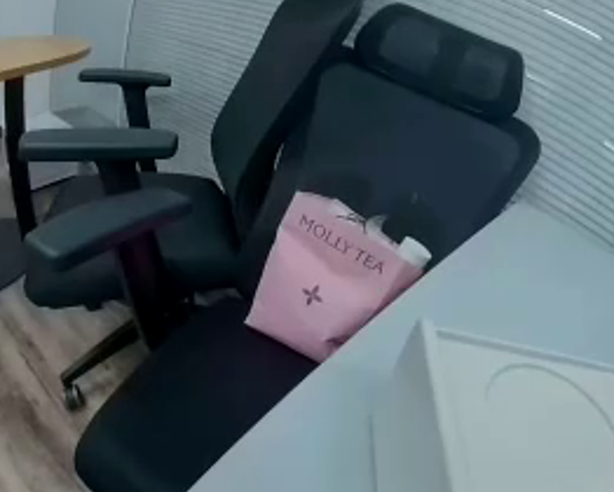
Seen from the camera, the box located at (589,446) lies at a depth of one hundred three millimetres.
The range from the camera to the point at (572,38) is six hundred eight millimetres.
The estimated distance from the point at (331,92) to the point at (315,296) is four hundred thirty-eight millimetres.
The z-distance from the camera to the point at (357,200) is seven hundred thirty-two millimetres.
The distance between the camera and the point at (155,392) comes out to five hundred forty-four millimetres.
